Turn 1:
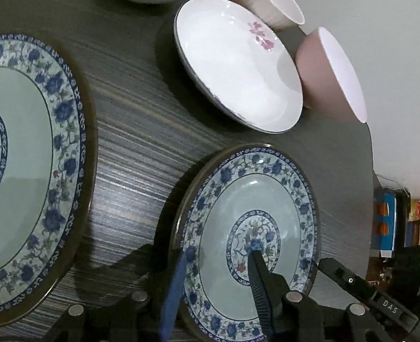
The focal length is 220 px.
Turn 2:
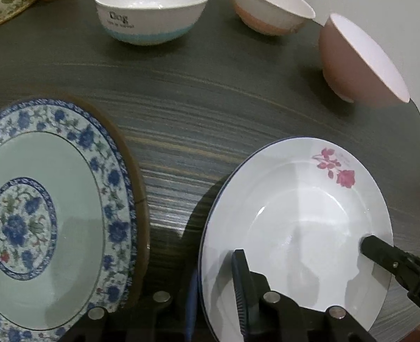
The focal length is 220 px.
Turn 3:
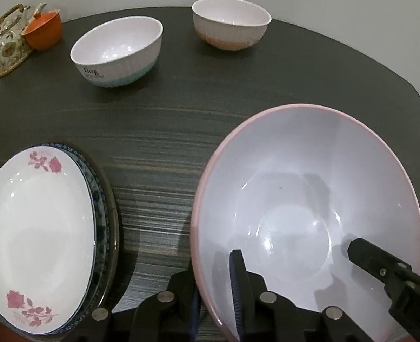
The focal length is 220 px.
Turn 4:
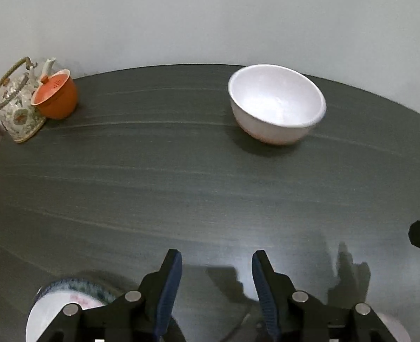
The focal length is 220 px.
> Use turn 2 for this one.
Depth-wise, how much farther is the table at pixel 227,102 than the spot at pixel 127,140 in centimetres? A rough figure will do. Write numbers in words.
two centimetres
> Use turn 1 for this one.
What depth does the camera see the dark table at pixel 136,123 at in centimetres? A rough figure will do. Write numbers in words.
sixteen centimetres
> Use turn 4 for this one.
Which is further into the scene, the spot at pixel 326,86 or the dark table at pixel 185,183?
the spot at pixel 326,86
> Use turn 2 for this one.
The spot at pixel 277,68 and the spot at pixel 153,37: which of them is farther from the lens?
the spot at pixel 277,68
